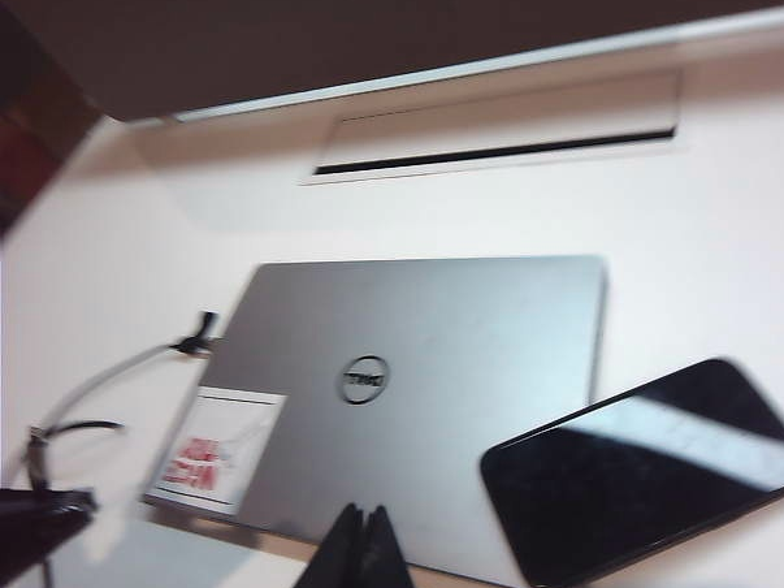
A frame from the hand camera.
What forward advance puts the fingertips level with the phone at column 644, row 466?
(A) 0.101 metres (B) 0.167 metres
B
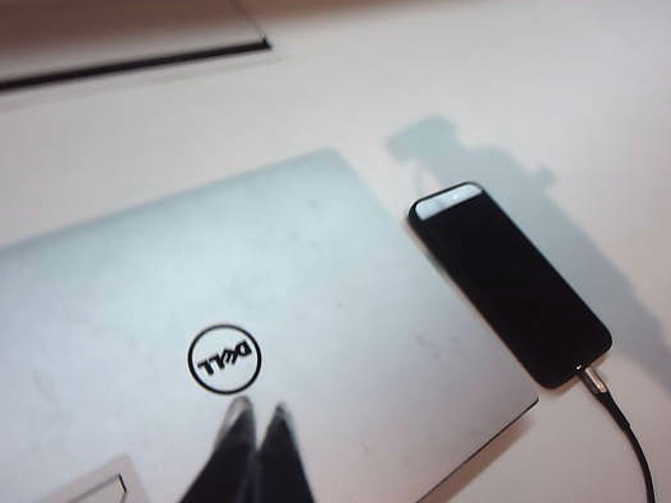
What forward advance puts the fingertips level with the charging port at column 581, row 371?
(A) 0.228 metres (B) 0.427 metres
A
